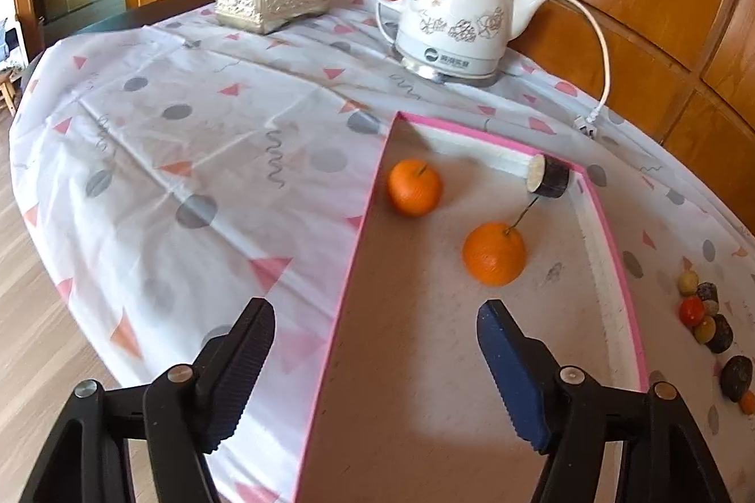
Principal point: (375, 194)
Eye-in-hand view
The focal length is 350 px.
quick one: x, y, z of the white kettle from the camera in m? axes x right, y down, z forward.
0.101, -0.226, 0.353
